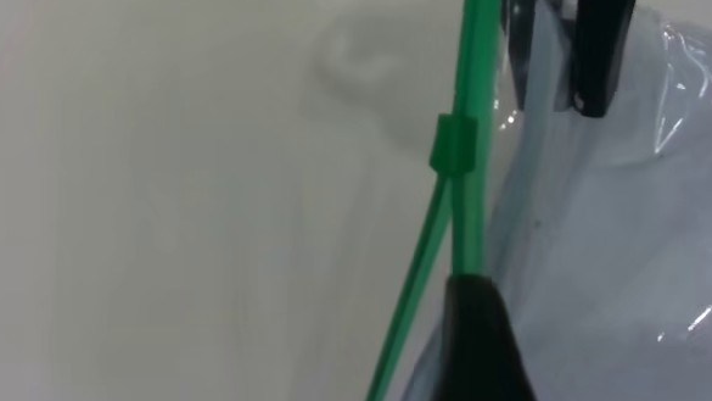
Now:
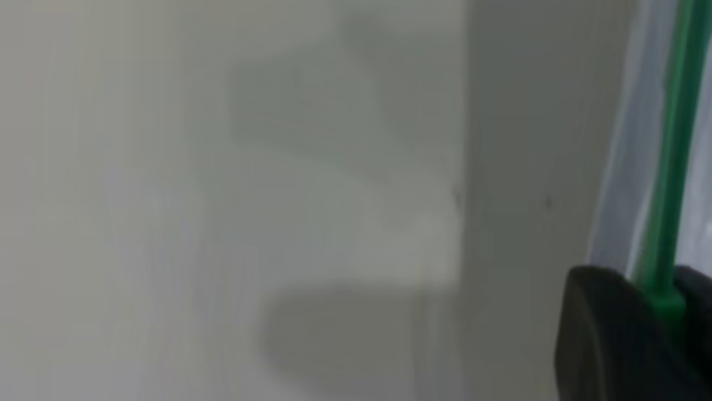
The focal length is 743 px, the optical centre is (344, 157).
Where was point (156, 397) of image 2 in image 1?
out of view
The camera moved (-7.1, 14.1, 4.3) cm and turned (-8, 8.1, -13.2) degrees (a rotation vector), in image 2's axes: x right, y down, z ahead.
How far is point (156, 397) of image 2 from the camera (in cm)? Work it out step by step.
Same point in image 1: out of view, so can't triangulate
Depth ≈ 23.7 cm
